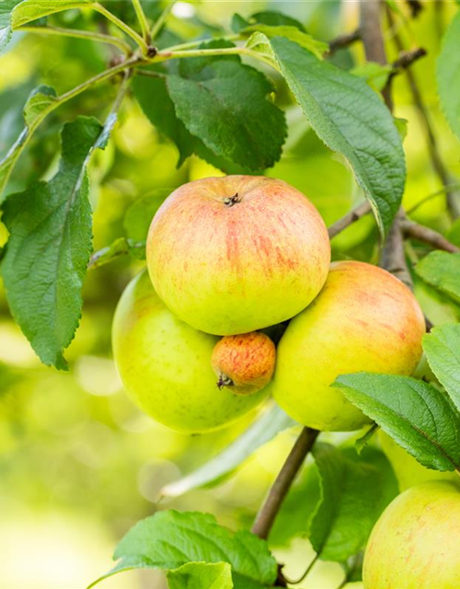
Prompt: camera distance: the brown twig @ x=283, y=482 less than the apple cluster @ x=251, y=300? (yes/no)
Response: no

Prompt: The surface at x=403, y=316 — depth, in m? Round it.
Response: 0.51m.

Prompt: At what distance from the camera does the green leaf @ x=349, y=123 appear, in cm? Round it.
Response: Estimated at 53cm.

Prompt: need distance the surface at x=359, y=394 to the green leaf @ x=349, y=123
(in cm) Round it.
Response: Just about 12cm.

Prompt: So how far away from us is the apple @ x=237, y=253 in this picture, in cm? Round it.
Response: 48cm.

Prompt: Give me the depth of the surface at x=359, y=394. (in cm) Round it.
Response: The camera is 47cm from the surface at x=359, y=394.

